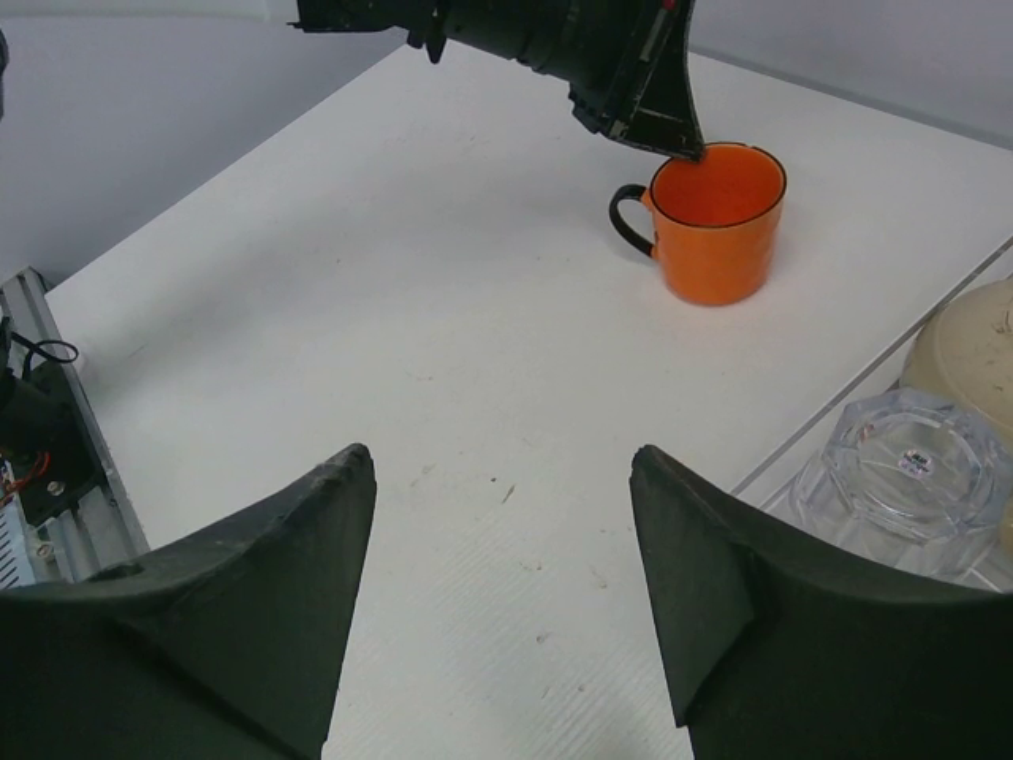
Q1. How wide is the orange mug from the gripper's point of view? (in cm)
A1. 10.1 cm

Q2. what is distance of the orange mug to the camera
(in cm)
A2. 46.4 cm

